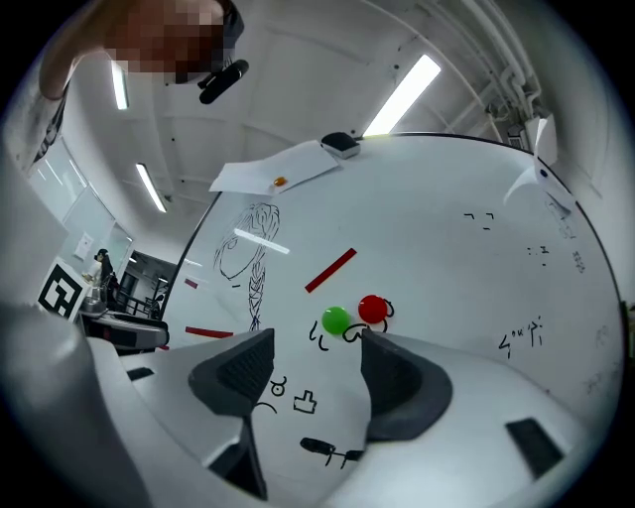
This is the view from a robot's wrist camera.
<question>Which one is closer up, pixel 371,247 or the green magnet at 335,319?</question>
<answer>green magnet at 335,319</answer>
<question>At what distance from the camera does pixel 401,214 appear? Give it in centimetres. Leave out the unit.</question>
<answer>19.9</answer>
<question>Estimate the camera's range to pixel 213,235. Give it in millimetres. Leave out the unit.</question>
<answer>318</answer>
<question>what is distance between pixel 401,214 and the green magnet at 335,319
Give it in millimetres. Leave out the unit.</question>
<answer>171</answer>
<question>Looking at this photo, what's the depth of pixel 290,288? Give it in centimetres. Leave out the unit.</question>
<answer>19.1</answer>
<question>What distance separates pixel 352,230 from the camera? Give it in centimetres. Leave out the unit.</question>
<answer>20.9</answer>
